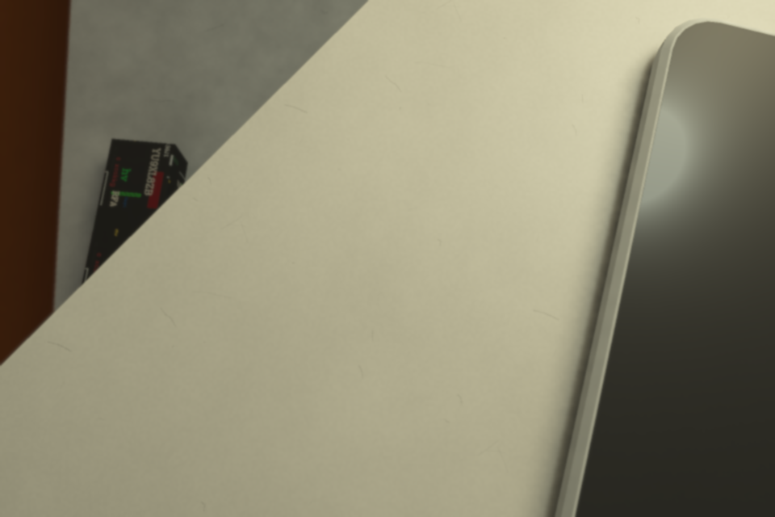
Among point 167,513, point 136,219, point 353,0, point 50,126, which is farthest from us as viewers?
point 50,126

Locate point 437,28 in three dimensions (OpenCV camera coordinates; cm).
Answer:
(1.1, -5.2, 16.8)

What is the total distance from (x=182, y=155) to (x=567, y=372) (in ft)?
1.422

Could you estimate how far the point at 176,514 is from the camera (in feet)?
0.464

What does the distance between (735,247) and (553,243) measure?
0.115ft

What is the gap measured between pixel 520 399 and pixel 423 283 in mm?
30

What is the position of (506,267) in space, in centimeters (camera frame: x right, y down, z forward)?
(2.5, 0.2, 15.4)

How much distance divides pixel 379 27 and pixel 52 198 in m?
0.908

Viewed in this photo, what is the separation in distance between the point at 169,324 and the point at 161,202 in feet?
1.212

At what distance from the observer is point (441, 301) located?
15.2 cm

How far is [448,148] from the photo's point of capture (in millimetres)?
161

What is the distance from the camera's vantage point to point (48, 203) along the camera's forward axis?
951mm

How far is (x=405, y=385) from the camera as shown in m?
0.147

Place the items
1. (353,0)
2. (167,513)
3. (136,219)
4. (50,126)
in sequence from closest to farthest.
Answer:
(167,513) → (136,219) → (353,0) → (50,126)

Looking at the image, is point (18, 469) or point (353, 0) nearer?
point (18, 469)

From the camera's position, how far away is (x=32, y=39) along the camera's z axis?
0.936m

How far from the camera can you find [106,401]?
5.79 inches

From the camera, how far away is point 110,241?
493 millimetres

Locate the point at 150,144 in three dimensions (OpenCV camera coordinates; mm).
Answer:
(-163, -79, 512)

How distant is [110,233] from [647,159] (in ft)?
1.371

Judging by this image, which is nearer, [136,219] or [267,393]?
[267,393]

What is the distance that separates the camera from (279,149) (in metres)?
0.161
